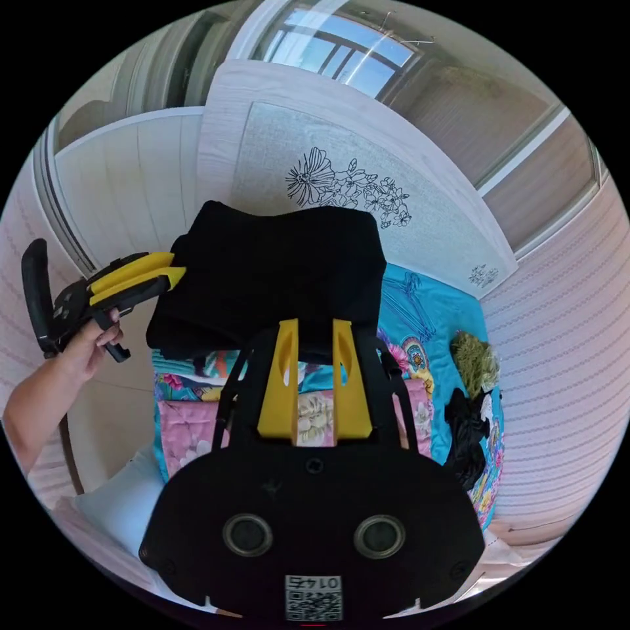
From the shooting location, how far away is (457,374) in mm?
755

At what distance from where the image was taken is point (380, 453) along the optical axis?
0.152 ft

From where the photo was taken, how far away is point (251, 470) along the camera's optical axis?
0.04m

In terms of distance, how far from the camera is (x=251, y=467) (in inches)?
1.68

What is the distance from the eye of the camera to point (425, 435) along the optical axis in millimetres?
571

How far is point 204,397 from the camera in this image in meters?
0.40

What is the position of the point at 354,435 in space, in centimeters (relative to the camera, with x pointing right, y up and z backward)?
(1.4, -4.1, -5.8)

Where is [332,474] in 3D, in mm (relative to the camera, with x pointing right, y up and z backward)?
(5, -44, -42)

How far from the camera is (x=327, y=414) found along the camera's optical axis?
491 mm

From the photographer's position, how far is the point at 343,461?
0.04 meters

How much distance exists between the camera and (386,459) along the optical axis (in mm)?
44
